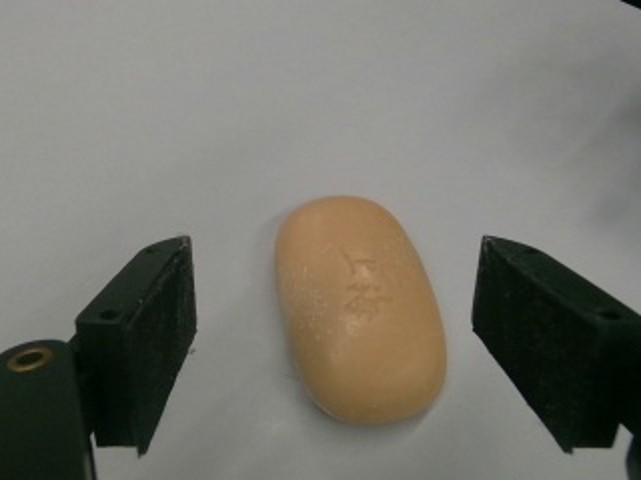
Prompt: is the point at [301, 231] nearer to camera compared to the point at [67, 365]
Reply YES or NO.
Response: NO.

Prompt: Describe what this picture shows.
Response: A peach-coloured, rounded bar of soap lies on a pale grey surface between the two dark jaws of a gripper.

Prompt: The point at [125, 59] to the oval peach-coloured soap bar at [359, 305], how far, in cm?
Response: About 20.5cm.

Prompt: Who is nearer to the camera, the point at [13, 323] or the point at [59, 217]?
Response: The point at [13, 323].

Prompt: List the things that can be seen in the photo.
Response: A soap bar, two dark gripper jaws, a pale surface

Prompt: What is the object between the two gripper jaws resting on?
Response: It is resting on a plain pale grey surface.

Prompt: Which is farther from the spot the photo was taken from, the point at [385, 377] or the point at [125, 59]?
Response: The point at [125, 59].

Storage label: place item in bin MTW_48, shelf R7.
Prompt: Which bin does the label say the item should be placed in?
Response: The item should be placed in bin MTW_48.

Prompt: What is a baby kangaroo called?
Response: A joey

